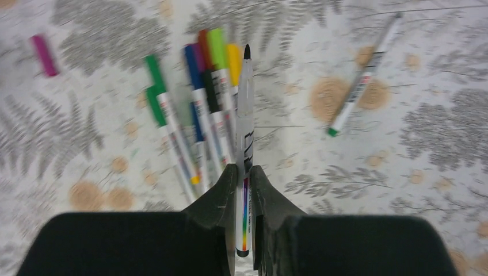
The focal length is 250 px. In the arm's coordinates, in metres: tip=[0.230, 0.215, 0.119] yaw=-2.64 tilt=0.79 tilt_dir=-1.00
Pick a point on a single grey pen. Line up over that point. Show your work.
Single grey pen: at (361, 80)
Where the gripper would land: (254, 149)
Error right in the picture ≈ 0.105 m
Error up in the picture ≈ 0.068 m
Picture right, in the arm's axes = (cos(yaw), sin(yaw)) = (cos(-2.64), sin(-2.64)) = (-0.877, -0.481)
Picture up, in the arm's axes = (-sin(yaw), cos(yaw)) = (0.481, -0.877)
Move = error right · picture right + error up · picture up = 0.105 · (-0.877, -0.481) + 0.068 · (0.481, -0.877) = (-0.059, -0.110) m
Goal = tip + move = (0.230, 0.215) + (-0.059, -0.110) = (0.171, 0.105) m
Length of the move = √((-0.059)² + (-0.110)²) = 0.125 m
Lined up already (within 0.02 m)? 0.125 ≥ 0.02, so no
